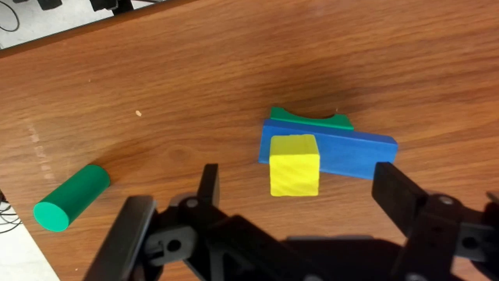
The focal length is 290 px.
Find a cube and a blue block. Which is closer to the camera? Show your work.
Cube: at (295, 174), depth ≈ 16.3 cm
Blue block: at (348, 153), depth ≈ 18.9 cm
Comparison: 16.3 < 18.9
Closer: cube
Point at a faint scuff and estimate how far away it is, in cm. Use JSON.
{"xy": [40, 152], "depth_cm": 27.6}
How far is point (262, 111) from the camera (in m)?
0.229
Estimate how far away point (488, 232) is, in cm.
10.9
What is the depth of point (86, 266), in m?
0.332
